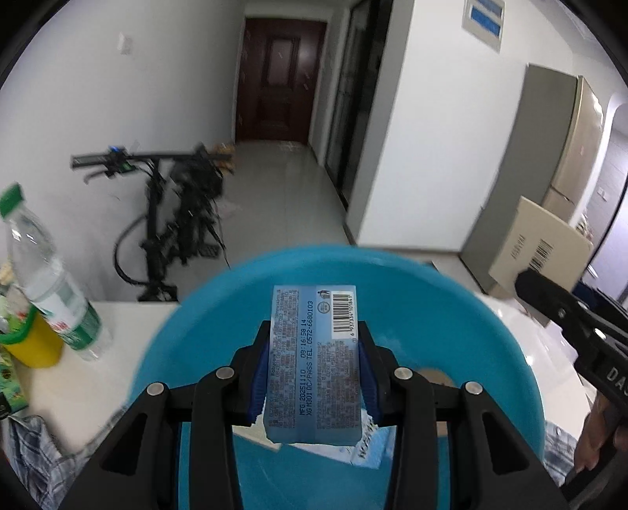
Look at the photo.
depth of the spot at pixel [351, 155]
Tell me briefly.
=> Somewhere near 2.03 m.
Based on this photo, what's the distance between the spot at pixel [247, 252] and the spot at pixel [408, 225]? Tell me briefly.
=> roughly 1.09 m
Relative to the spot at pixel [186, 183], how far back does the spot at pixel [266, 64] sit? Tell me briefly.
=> Roughly 1.65 m.
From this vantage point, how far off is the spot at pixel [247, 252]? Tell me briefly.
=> I'd say 1.49 m.
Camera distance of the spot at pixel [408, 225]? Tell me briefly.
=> Looks like 1.55 m.
